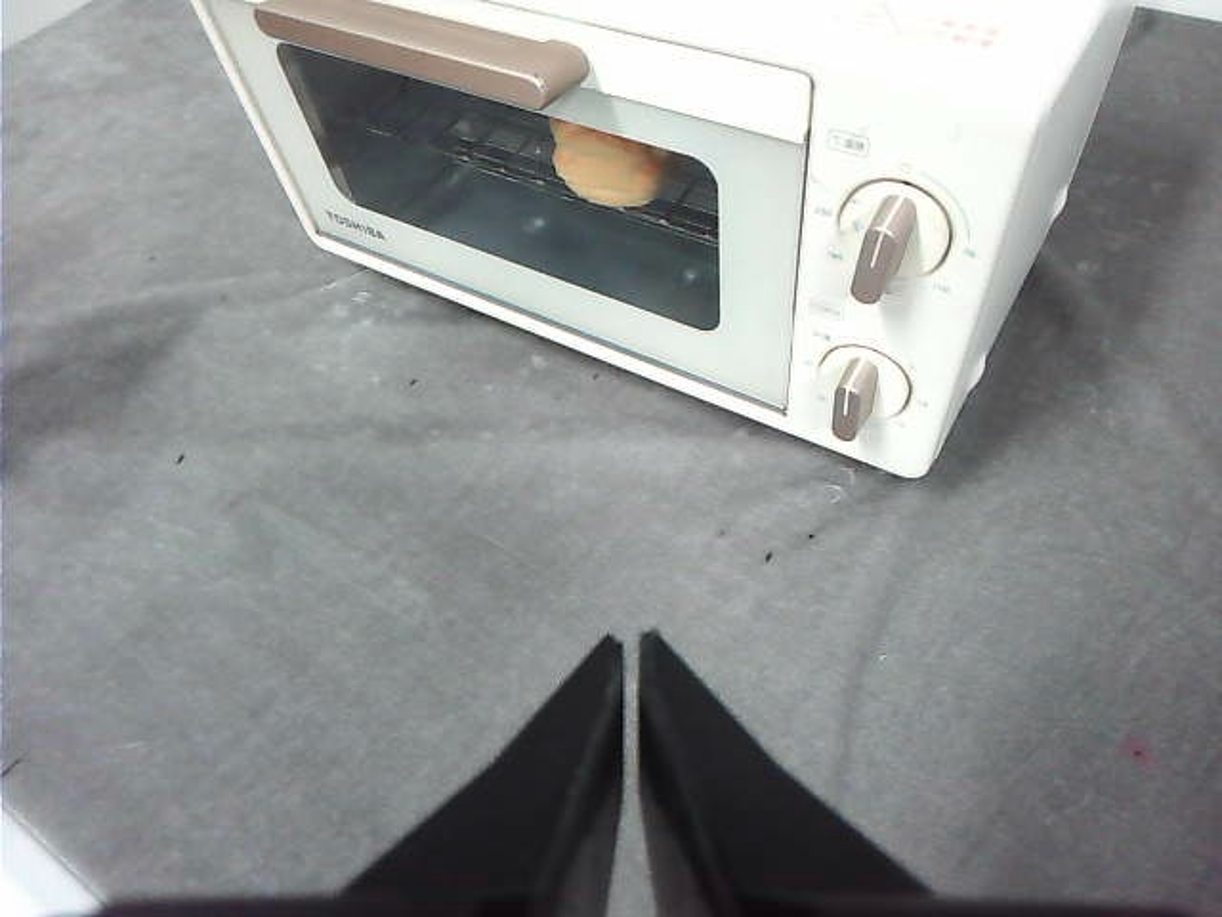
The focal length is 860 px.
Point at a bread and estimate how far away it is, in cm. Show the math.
Pixel: (608, 170)
Edge pixels: (555, 154), (659, 185)
Apparent size = sqrt((659 - 555)^2 + (185 - 154)^2) = 109 px
Physical size ≈ 4.8 cm
Distance from the camera = focal length * physical size / apparent size = 860 * 4.8 / 109 = 37.9 cm
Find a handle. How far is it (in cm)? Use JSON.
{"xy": [482, 62], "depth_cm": 29.6}
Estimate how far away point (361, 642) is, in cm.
37.8
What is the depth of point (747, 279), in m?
0.34
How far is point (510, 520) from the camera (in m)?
0.41
